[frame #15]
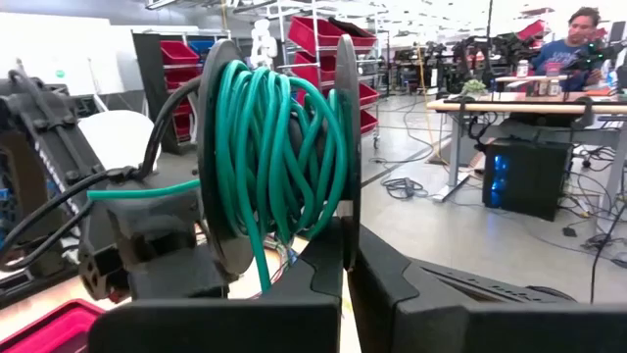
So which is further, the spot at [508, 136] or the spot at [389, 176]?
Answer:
spot at [389, 176]
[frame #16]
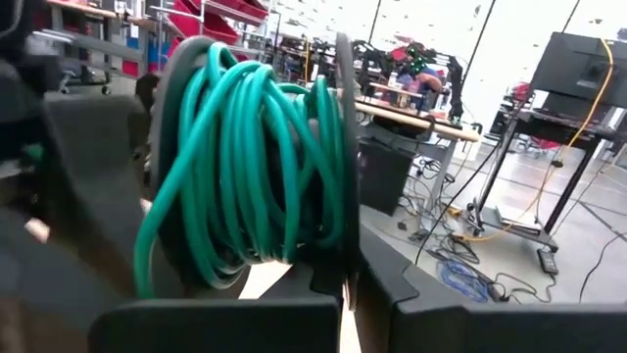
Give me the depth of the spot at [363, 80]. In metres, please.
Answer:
2.5
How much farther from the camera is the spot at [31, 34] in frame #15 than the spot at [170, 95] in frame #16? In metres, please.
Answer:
3.4
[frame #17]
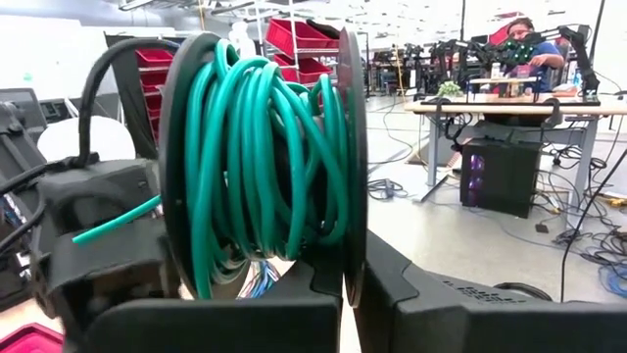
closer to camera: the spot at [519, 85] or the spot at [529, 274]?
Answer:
spot at [529, 274]
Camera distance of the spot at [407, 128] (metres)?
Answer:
4.3
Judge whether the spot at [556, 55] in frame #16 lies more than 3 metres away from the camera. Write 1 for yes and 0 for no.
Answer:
0
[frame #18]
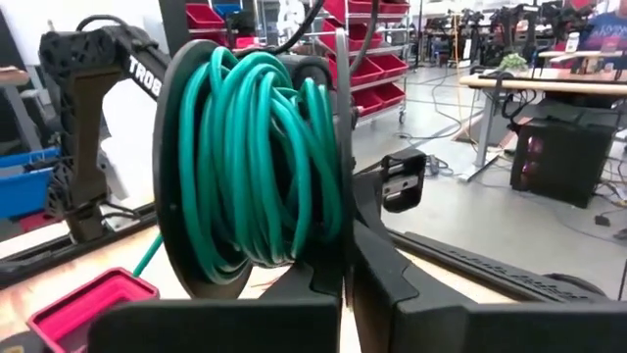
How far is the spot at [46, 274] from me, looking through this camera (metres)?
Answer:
0.5
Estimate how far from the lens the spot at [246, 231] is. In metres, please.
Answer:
0.1
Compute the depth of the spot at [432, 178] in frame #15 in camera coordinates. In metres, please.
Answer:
3.0
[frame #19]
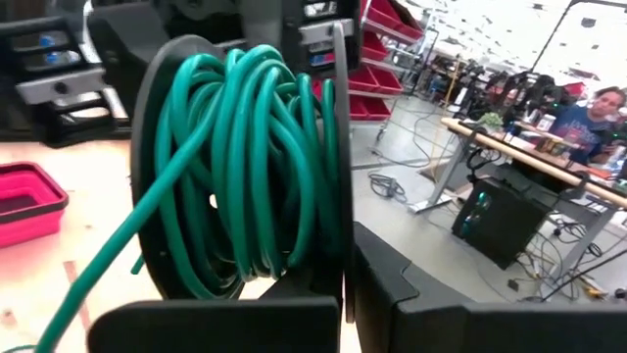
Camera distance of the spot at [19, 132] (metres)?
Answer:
0.6
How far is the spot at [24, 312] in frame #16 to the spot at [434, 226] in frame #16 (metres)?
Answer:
2.4
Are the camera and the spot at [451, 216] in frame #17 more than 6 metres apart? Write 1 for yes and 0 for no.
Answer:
0
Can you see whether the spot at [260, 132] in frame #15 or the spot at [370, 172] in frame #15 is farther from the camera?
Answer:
spot at [370, 172] in frame #15
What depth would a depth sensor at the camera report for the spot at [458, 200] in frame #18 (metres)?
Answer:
2.2
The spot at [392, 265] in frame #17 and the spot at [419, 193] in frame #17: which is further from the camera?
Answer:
spot at [419, 193] in frame #17
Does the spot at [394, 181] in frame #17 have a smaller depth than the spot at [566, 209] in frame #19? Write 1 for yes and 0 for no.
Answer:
0
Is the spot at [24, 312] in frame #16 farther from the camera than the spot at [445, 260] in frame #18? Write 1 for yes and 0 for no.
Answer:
0
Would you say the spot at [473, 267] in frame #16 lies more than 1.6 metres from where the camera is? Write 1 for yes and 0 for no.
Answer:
1
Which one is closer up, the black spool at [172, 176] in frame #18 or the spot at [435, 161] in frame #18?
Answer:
black spool at [172, 176] in frame #18
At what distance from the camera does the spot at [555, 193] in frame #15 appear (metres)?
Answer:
2.1
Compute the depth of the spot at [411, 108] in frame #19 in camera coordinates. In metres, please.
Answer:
5.1
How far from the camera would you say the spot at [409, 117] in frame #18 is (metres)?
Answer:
4.0
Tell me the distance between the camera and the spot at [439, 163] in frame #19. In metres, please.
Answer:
3.6
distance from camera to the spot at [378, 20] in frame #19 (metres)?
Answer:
2.9
